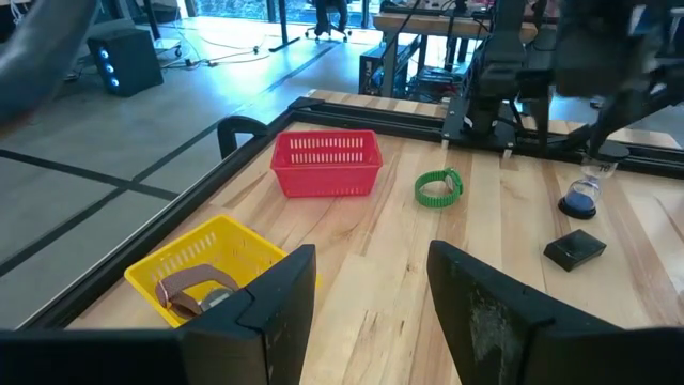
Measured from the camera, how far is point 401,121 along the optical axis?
0.70 metres

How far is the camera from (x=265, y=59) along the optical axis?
419.6 cm

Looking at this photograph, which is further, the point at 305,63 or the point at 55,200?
the point at 305,63

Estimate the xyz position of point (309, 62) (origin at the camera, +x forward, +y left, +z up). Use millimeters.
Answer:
(4062, 410, 1565)

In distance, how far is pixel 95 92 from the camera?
3304 mm

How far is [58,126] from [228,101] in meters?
1.32

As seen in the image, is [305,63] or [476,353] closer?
[476,353]

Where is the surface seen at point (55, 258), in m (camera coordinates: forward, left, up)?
(1.590, 1.344, -0.290)

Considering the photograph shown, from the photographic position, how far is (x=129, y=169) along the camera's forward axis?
2210mm

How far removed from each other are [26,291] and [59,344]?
1.96m

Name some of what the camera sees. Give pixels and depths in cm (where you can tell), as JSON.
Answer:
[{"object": "green ring", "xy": [438, 188]}, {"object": "small blue-sand hourglass", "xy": [581, 196], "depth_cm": 46.4}, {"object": "brown watch", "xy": [195, 289]}]

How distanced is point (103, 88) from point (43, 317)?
154.42 inches

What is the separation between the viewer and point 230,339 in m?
0.04

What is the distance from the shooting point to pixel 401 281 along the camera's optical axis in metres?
0.38

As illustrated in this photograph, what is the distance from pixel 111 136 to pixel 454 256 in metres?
3.10

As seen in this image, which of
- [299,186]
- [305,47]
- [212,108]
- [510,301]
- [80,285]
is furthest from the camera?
[305,47]

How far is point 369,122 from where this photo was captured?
2.231 feet

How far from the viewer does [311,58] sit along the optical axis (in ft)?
13.73
